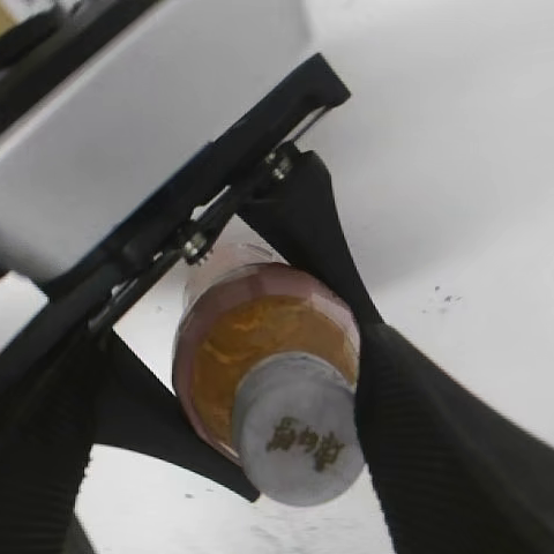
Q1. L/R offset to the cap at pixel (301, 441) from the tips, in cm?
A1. I'd say 1.5 centimetres right.

